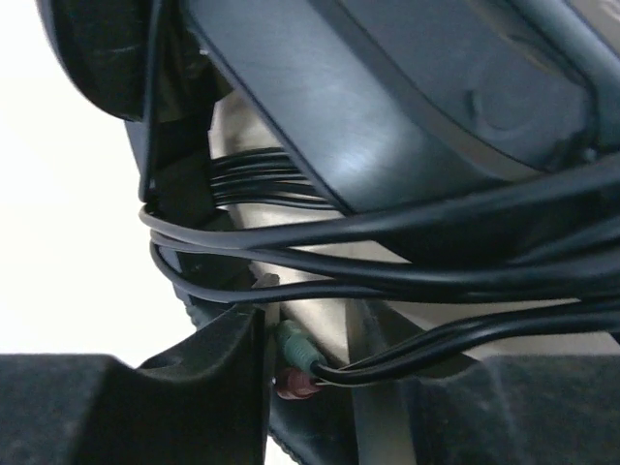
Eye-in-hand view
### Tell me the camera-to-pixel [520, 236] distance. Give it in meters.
0.082 m or so.

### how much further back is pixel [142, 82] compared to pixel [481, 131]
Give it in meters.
0.032 m.

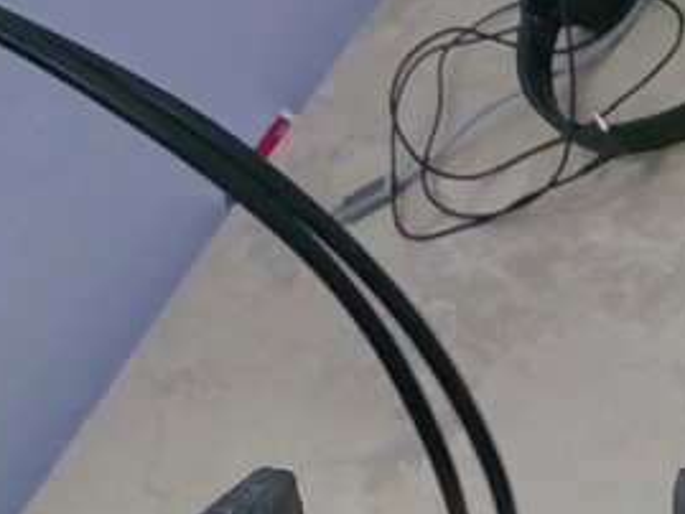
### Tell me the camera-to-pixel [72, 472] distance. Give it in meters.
0.707 m or so.

